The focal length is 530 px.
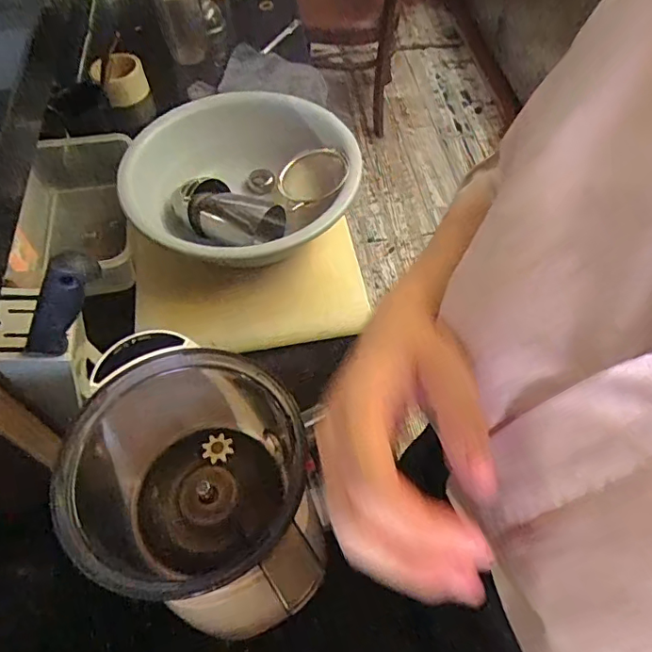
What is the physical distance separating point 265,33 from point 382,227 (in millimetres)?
892

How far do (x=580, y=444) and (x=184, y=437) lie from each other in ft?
1.01

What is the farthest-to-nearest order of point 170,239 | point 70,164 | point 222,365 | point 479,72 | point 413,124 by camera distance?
1. point 479,72
2. point 413,124
3. point 70,164
4. point 170,239
5. point 222,365

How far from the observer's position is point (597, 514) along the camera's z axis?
7.58 inches

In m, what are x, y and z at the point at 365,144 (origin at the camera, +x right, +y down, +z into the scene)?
(0.166, -0.772, 2.241)

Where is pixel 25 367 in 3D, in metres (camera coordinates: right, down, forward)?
(-0.255, 0.036, 0.447)

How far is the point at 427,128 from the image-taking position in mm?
2344

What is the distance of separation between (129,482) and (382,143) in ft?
6.95

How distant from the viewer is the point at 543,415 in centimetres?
21.5

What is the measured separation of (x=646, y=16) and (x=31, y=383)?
489 mm

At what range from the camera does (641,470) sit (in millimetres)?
186

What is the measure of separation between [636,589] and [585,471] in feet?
0.14

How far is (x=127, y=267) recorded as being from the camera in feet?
2.16

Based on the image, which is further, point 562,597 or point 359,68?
point 359,68

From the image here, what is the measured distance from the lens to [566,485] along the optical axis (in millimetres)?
205

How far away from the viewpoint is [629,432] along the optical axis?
0.625 feet

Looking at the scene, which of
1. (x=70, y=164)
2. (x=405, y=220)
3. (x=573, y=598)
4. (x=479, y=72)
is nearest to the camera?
(x=573, y=598)

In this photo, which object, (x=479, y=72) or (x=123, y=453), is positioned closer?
(x=123, y=453)

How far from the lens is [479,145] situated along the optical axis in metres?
2.30

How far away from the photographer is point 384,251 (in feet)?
6.33

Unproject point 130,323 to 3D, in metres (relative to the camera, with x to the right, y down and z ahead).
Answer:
(-0.272, -0.003, 0.733)

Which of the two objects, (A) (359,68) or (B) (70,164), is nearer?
(B) (70,164)

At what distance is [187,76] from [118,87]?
22.6 cm
